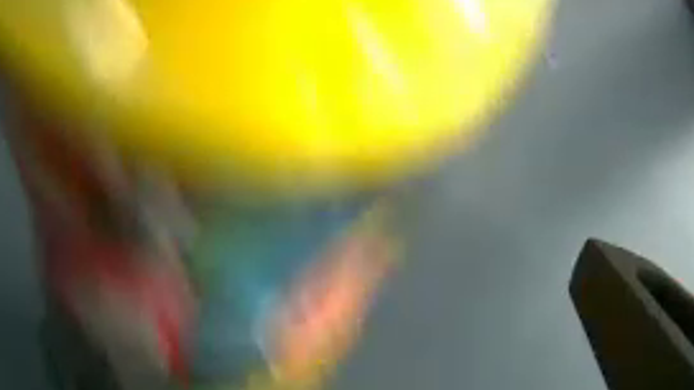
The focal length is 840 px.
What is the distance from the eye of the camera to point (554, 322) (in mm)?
336

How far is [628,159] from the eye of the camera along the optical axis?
15.79 inches

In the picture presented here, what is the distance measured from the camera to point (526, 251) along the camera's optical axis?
35.6 centimetres

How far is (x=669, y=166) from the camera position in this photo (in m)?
0.404

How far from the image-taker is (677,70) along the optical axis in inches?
17.65

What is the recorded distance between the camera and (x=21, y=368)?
0.900ft

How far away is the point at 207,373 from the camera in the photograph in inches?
5.31

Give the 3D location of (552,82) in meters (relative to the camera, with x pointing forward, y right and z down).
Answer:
(0.424, 0.093, -0.050)

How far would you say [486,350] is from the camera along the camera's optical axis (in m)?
0.321

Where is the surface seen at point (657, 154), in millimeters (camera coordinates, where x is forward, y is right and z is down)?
(407, 134, -16)

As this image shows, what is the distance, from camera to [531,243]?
1.179 ft
